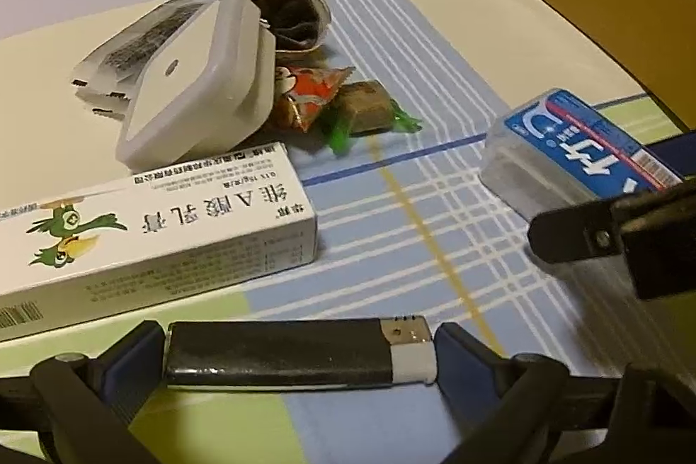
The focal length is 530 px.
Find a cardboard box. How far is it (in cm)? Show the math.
Location: (195, 226)
Edge pixels: (111, 183), (143, 307)
Size in pixels = sqrt((143 - 111)^2 + (307 - 183)^2) = 128 px
True size: about 4.3 cm
Distance from the camera = focal length * true size / size in pixels = 530 * 4.3 / 128 = 17.8 cm
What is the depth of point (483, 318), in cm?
16.9
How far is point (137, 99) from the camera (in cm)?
19.9
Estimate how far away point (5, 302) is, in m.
0.146
